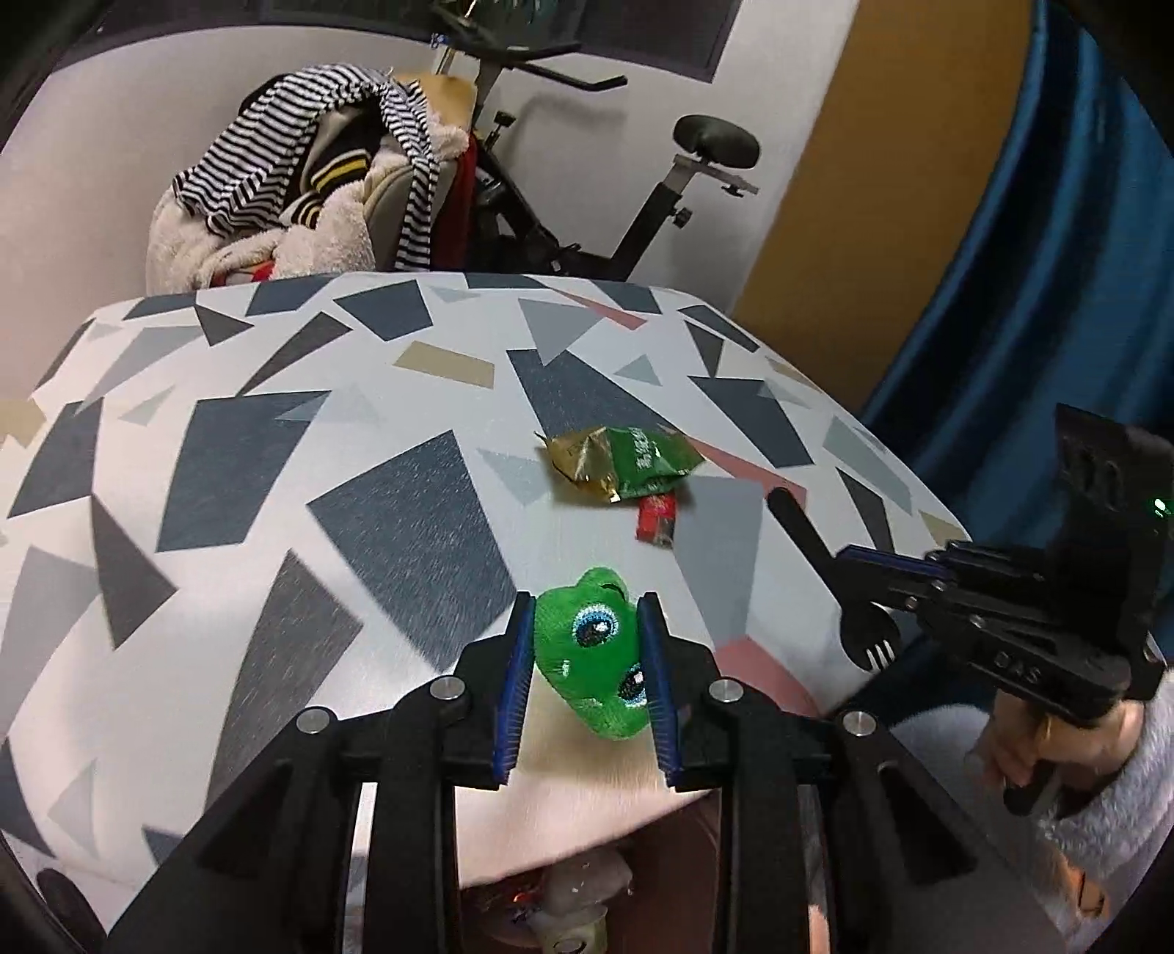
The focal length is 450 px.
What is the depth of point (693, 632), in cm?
23.5
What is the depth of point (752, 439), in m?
0.394
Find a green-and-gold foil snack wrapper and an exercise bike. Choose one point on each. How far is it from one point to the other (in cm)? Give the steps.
Green-and-gold foil snack wrapper: pixel (617, 465), depth: about 28.7 cm
Exercise bike: pixel (511, 240), depth: about 102.1 cm
Gap in the image plane: about 65.0 cm
Depth gap = 102.1 - 28.7 = 73.4 cm
Straight-line distance = sqrt(gap in the image plane^2 + depth gap^2) = sqrt(65.0^2 + 73.4^2) = 98.0 cm
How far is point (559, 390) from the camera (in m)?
0.371
